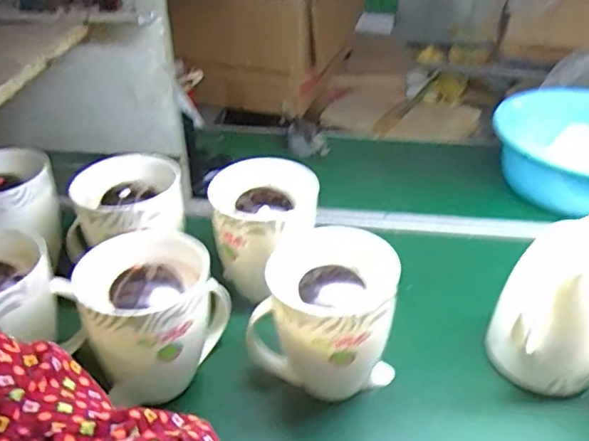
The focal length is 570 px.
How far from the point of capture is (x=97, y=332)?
1.882 feet

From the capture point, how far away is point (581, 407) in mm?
706

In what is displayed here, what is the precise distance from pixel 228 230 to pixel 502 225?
0.521 metres

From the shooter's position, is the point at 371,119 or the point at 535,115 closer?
the point at 535,115

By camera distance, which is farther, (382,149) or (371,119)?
(371,119)

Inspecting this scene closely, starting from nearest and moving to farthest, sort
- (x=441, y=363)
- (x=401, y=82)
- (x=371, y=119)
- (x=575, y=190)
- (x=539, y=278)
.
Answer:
(x=539, y=278) → (x=441, y=363) → (x=575, y=190) → (x=371, y=119) → (x=401, y=82)

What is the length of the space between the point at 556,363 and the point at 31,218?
0.666 m

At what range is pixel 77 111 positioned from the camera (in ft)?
2.406

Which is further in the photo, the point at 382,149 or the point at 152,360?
the point at 382,149

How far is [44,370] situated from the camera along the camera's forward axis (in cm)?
29.9

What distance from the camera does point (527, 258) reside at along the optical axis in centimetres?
70.2

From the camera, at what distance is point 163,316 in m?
0.569

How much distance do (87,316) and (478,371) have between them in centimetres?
49.6

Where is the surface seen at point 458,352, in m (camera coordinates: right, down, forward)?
(0.224, 0.180, 0.765)

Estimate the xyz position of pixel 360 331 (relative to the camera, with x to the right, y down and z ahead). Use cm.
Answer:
(6.9, 11.7, 59.4)

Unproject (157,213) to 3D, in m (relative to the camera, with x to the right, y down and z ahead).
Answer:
(-0.166, -0.008, 0.686)

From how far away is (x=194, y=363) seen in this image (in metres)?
0.662

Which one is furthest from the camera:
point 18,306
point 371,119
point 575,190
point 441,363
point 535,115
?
point 371,119

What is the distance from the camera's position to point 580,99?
110.3 cm

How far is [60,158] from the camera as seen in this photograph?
82.3 centimetres

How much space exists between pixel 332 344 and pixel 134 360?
209 mm

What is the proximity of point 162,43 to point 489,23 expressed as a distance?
6.548 feet

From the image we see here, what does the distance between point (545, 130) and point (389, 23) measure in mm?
1243
